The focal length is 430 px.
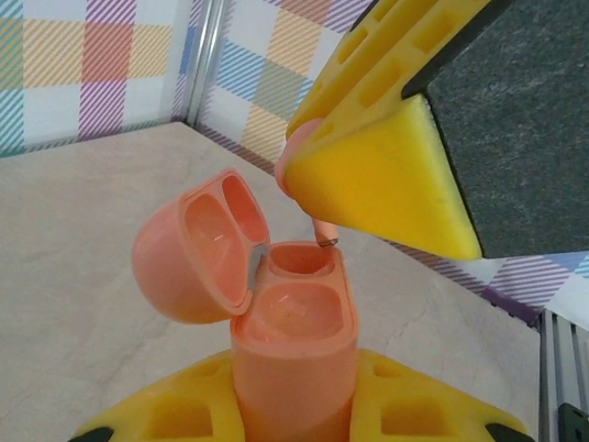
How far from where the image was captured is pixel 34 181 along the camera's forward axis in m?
0.53

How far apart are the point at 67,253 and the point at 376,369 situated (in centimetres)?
45.1

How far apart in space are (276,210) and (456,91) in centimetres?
60.9

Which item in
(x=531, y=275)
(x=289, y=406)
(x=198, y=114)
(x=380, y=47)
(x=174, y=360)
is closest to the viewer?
(x=289, y=406)

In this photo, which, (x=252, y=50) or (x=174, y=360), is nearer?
(x=174, y=360)

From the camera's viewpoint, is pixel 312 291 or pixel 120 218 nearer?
pixel 312 291

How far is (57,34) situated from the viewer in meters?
0.56

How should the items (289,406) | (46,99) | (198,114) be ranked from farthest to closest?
1. (198,114)
2. (46,99)
3. (289,406)

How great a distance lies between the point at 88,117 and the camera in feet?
2.19

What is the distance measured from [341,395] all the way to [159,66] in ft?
2.58

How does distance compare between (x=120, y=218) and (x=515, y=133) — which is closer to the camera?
(x=515, y=133)

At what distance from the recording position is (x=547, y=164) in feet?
0.22

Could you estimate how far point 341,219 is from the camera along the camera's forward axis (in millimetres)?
92

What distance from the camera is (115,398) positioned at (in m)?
0.34

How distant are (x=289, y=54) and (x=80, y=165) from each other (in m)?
0.40

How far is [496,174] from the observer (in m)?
0.07

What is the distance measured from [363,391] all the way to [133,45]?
2.403 feet

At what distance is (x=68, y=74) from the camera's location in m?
0.60

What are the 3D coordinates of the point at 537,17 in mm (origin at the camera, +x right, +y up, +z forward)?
(32, 27, 55)

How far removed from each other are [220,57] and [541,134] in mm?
831

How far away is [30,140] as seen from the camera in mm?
597

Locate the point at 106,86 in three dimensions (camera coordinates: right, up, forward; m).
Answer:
(-0.296, 0.211, 0.669)

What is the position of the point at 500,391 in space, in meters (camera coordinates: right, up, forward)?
(0.237, -0.197, 0.496)
